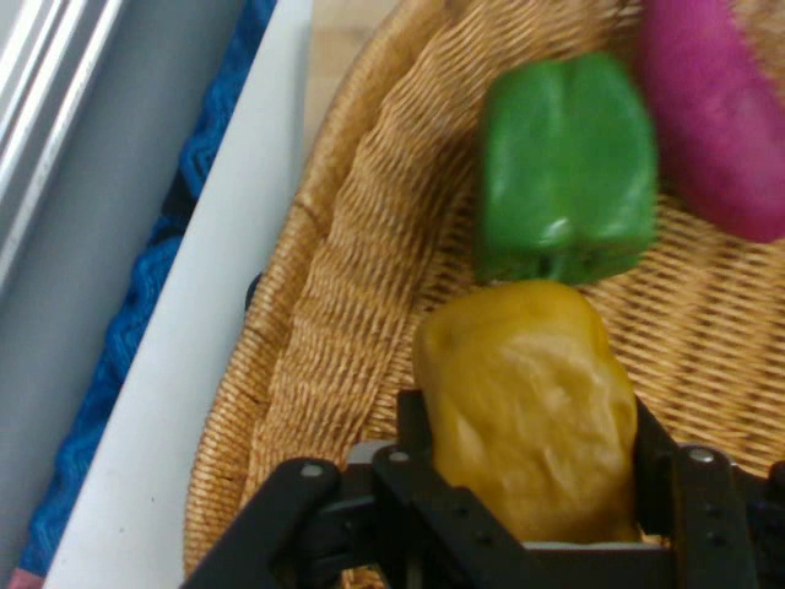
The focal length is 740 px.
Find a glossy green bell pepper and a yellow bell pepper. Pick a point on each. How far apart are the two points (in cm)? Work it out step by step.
Glossy green bell pepper: at (567, 166), depth ≈ 26.1 cm
Yellow bell pepper: at (530, 406), depth ≈ 14.9 cm
Difference in the image plane ≈ 7.5 cm
Depth difference = 26.1 - 14.9 = 11.2 cm
Straight-line distance = √(difference in the image plane² + depth difference²) = √(7.5² + 11.2²) = 13.5 cm
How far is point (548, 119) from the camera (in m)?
0.267
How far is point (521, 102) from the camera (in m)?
0.270
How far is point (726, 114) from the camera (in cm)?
27.5
